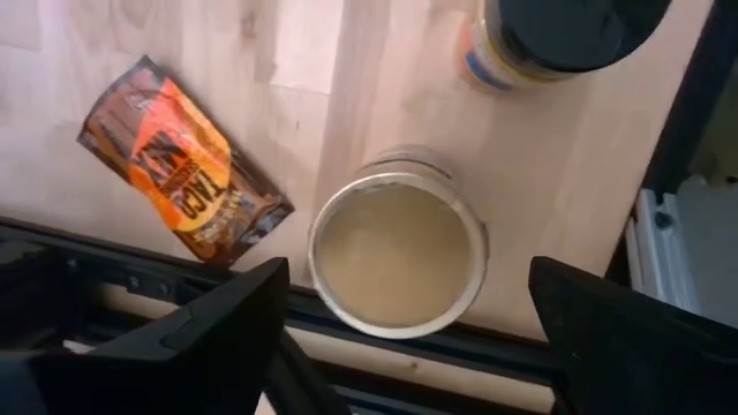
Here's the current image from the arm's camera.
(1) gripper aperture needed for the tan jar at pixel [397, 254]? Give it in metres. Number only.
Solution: 0.058
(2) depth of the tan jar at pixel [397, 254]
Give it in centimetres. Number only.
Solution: 12.2
